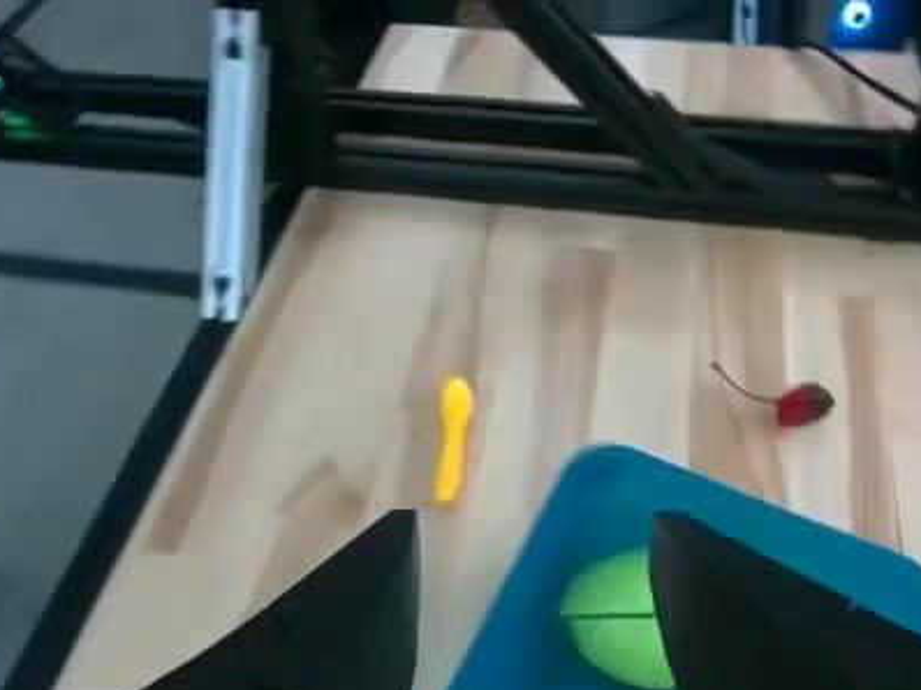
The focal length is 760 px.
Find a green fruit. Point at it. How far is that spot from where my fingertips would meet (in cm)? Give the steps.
Where the fingertips would meet: pixel (556, 542), depth ≈ 10.9 cm
Green fruit: pixel (607, 610), depth ≈ 24.8 cm
Forward = object depth − fingertip depth = 24.8 − 10.9 = 13.9 cm
Right of the fingertips ≈ 3.0 cm
Down from the fingertips ≈ 4.6 cm
Straight-line distance = √(forward² + right² + down²) = √(13.9² + 3.0² + 4.6²) = 14.9 cm
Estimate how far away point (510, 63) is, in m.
0.500
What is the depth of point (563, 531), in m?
0.274
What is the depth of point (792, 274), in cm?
38.9
